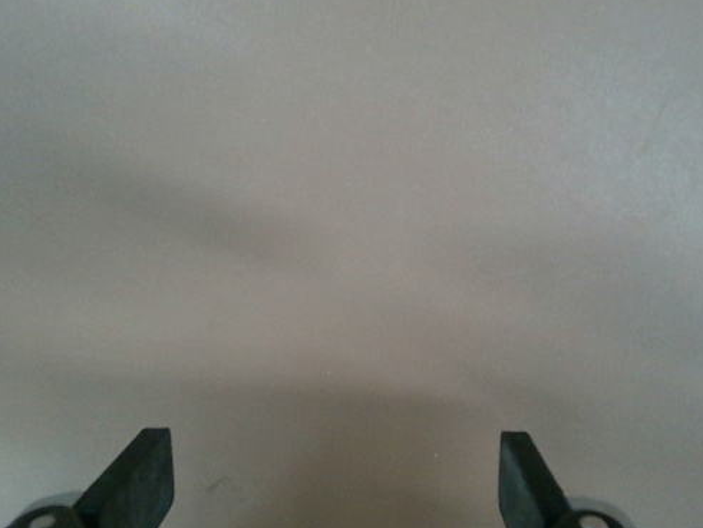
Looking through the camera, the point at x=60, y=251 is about 14 inches away.
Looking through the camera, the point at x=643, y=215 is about 13 inches away.
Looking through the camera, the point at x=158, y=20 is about 12 inches away.
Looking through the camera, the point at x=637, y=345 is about 14 inches away.
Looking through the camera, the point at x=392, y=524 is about 16 inches away.
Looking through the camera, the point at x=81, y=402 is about 15 inches away.
